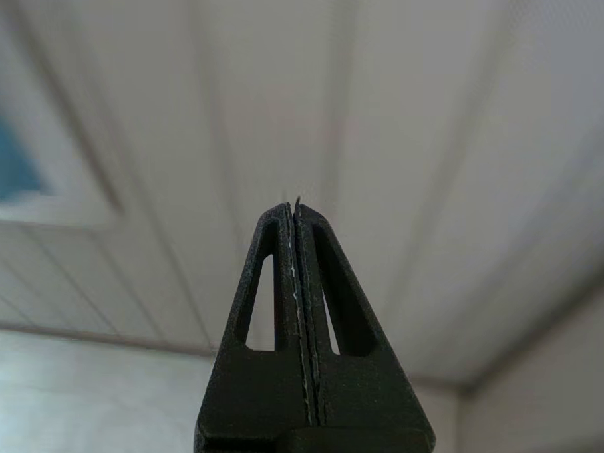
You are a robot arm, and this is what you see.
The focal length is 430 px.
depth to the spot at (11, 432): 93.3 centimeters.
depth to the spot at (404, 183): 49.7 centimeters.
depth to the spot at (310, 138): 45.3 centimeters.
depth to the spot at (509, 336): 77.2 centimeters.
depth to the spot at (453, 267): 62.1 centimeters.
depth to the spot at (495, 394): 85.3 centimeters.
